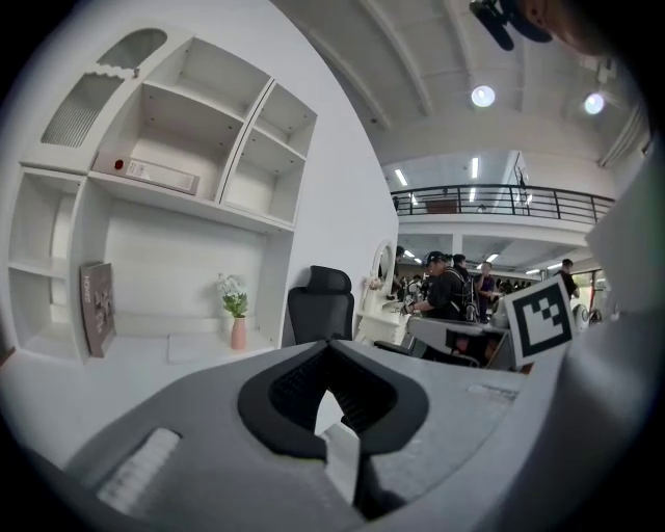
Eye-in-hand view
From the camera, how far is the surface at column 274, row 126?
approximately 70 cm
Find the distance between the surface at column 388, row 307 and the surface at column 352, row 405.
approximately 197 cm
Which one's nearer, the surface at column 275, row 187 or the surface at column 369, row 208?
the surface at column 275, row 187
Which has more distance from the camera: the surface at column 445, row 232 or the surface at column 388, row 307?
the surface at column 445, row 232
